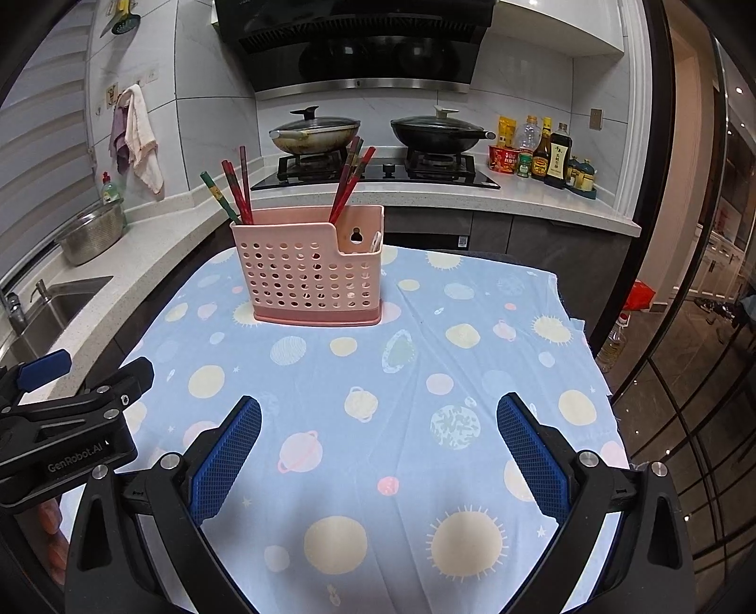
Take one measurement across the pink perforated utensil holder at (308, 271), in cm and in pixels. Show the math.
Actual size ≈ 16.0 cm
Opposite edges: (307, 206), (308, 325)
Size in pixels = √((308 − 307)² + (325 − 206)²) = 119 px
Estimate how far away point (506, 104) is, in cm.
94.5
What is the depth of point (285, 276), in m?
0.35
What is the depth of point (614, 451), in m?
0.23
